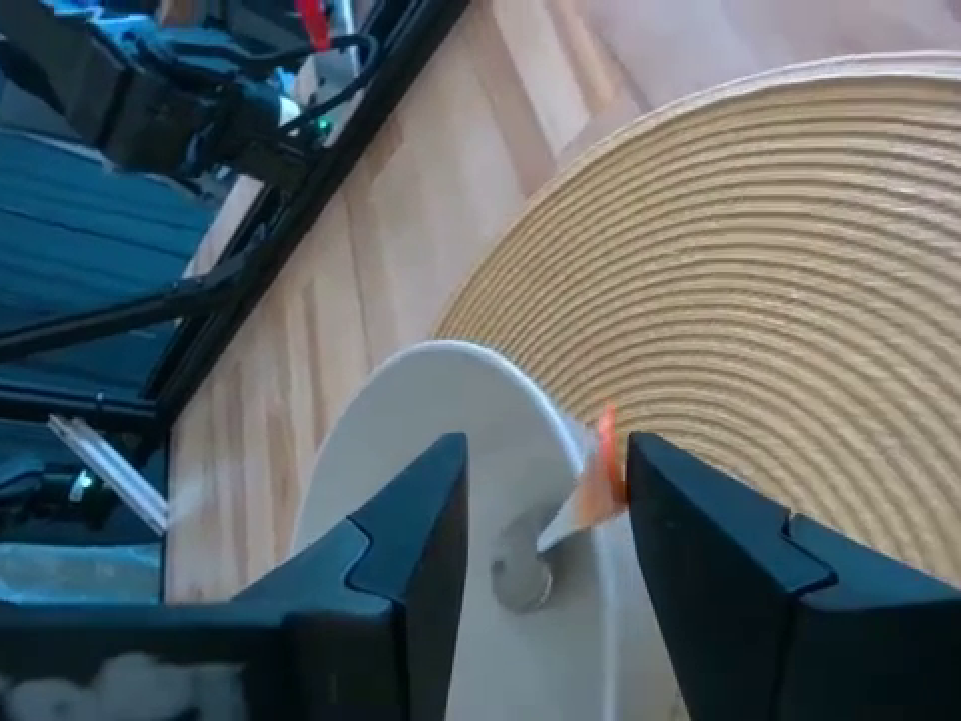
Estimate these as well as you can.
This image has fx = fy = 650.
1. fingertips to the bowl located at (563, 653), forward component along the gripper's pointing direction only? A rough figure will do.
About 3 in
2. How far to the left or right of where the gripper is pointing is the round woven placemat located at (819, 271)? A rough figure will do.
Right 3 in
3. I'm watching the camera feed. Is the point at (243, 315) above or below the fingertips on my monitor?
Above
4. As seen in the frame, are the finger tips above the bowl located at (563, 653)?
Yes
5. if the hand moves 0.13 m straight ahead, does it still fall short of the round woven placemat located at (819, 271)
No
